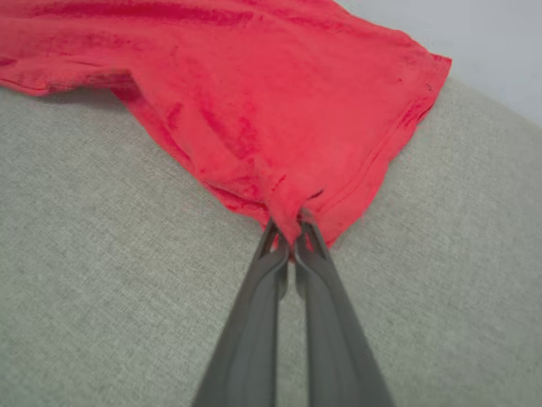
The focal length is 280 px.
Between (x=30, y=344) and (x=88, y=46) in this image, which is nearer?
(x=30, y=344)

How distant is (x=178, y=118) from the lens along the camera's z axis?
0.622 ft

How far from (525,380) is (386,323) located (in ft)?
0.310

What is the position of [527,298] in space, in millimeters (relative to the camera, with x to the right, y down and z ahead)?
(173, 64, 172)

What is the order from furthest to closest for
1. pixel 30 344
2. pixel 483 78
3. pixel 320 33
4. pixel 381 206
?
1. pixel 483 78
2. pixel 320 33
3. pixel 381 206
4. pixel 30 344

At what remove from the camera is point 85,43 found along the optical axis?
211 mm

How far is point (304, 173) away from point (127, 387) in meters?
0.151

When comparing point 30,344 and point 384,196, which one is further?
point 384,196

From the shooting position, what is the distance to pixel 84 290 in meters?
0.150

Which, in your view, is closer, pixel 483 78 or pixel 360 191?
pixel 360 191

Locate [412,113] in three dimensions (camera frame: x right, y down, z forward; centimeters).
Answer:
(11.8, -7.6, 22.3)

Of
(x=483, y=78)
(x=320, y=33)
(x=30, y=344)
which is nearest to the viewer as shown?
(x=30, y=344)

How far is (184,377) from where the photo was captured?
139mm

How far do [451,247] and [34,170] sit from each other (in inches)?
10.73

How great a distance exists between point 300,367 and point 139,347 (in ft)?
0.272

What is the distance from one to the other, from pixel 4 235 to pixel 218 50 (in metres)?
0.194

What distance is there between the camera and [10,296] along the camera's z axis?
14.8cm

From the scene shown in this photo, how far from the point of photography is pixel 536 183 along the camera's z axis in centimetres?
21.9

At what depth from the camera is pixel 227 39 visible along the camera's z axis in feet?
0.781

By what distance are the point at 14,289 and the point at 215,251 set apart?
10.6 centimetres

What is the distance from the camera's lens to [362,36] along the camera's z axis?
10.23 inches

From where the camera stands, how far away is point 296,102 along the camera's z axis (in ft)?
0.703

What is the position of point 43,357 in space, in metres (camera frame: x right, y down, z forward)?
(-0.113, 0.077, 0.139)
